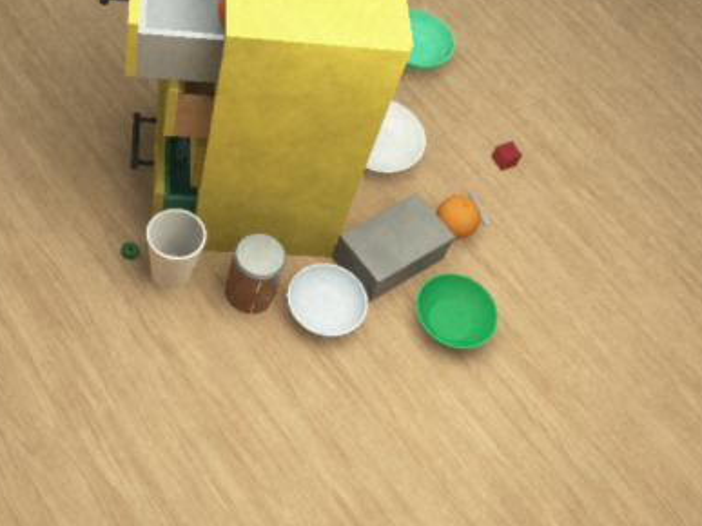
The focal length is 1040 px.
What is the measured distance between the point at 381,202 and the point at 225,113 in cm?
44.7

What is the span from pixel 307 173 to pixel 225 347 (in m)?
0.277

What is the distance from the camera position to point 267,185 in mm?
1400

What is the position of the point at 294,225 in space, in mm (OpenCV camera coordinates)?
(-81, -53, 1491)

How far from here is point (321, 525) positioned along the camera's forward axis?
136.4 cm

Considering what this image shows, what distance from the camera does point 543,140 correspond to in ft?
5.871

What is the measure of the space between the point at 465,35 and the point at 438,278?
54.8cm

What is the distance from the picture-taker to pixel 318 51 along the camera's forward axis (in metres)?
1.176

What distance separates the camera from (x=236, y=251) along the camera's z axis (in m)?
1.416

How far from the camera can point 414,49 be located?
6.004ft

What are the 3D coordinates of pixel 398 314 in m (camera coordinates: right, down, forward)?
(0.069, 0.076, 1.550)

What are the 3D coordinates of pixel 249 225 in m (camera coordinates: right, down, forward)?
(-0.145, -0.053, 1.482)

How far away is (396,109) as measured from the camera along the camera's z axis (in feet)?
5.655

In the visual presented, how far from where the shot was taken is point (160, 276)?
146.0 cm

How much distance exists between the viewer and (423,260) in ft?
5.095
